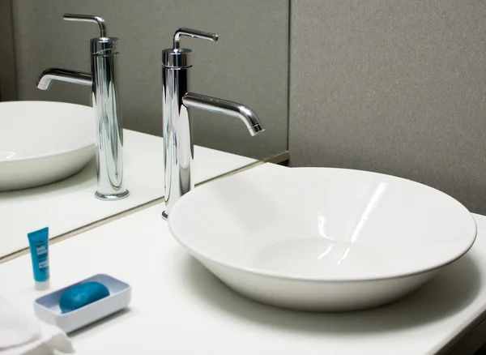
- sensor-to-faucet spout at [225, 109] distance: 1.5 m
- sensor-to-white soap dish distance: 1.3 m
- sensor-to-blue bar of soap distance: 1.3 m
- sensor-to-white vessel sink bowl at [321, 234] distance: 1.6 m
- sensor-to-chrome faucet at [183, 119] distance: 1.6 m
